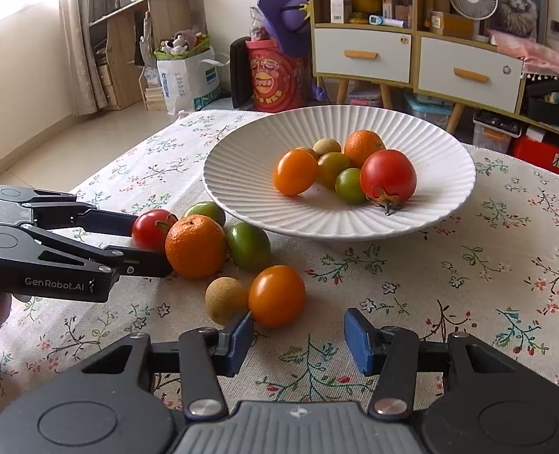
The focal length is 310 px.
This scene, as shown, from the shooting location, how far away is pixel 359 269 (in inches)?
7.26

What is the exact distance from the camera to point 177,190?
28.7 centimetres

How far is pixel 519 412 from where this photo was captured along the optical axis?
4.1 cm

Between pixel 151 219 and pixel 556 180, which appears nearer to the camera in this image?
pixel 151 219

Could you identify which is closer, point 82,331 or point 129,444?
point 129,444

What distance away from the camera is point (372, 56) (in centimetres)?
91.7

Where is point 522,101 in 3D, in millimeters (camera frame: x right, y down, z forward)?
(771, -421, 725)

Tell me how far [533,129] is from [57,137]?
257.0cm

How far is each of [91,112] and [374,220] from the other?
223.0 cm

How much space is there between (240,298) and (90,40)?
2232 mm

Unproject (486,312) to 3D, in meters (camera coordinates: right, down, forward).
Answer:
(0.120, 0.049, 0.149)

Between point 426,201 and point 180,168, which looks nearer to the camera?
point 426,201

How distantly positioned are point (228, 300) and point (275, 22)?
121.3cm

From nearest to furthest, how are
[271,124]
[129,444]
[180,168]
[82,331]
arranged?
1. [129,444]
2. [82,331]
3. [271,124]
4. [180,168]

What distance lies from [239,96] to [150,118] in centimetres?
58.1

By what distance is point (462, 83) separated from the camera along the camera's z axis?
81.5 centimetres

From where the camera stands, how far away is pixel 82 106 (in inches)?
68.61

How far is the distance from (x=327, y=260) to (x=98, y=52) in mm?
2228

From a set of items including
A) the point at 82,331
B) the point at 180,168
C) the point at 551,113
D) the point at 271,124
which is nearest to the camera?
the point at 82,331

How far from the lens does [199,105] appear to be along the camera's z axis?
147.0 centimetres

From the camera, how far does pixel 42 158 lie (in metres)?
1.453

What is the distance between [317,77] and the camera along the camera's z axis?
3.695ft

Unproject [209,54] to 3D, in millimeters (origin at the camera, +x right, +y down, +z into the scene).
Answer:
(-352, -857, 1360)
